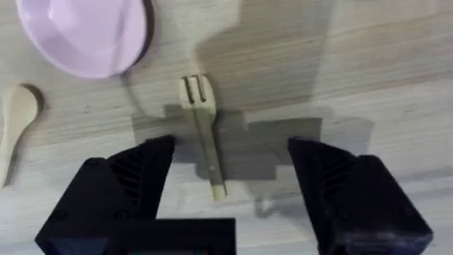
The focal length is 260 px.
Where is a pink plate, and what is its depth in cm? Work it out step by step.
Location: (87, 32)
Edges: (30, 38), (145, 38)
Apparent size = 145 - 30 = 115 px
Physical size ~ 7.5 cm
Distance from the camera = focal length * physical size / apparent size = 260 * 7.5 / 115 = 17.0 cm
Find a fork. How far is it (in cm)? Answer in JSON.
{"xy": [197, 98], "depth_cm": 19.1}
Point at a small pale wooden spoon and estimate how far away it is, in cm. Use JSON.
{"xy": [23, 99], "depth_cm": 19.2}
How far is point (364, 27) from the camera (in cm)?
16.8
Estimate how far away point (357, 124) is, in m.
0.198
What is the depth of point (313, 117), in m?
0.197
